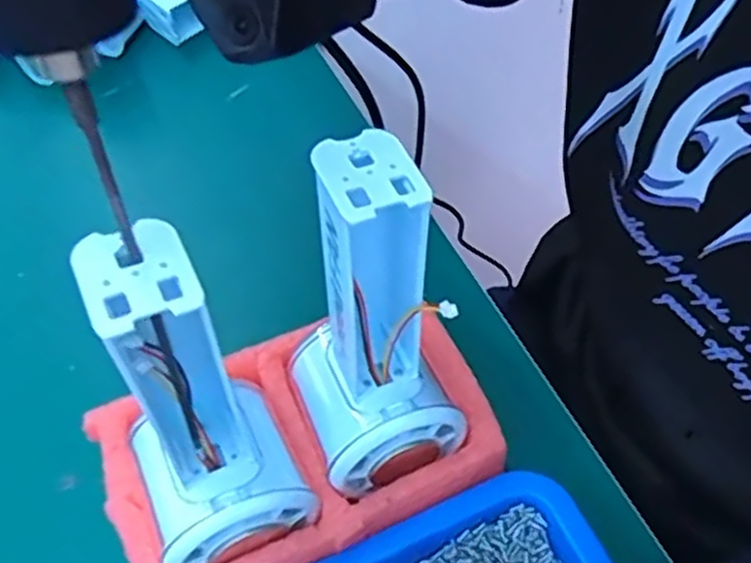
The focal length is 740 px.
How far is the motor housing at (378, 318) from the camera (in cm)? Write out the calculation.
Edges: (335, 139), (387, 484)
Actual span ≈ 11.3 cm
Span in pixels = sqrt((387 - 335)^2 + (484 - 139)^2) = 349 px
Depth = focal length * actual span / span in pixels = 740 * 11.3 / 349 = 24.0 cm
